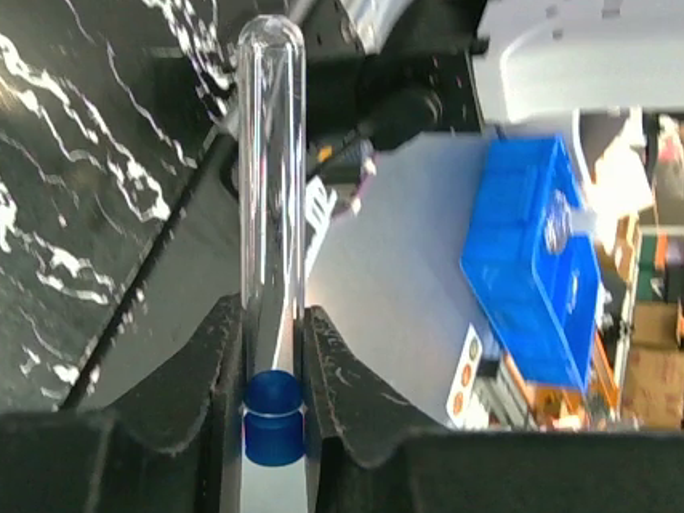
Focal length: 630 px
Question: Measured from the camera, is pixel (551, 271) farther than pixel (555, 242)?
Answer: yes

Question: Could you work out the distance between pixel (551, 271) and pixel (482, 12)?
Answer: approx. 60.6 centimeters

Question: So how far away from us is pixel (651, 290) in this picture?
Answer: approx. 371.0 centimeters

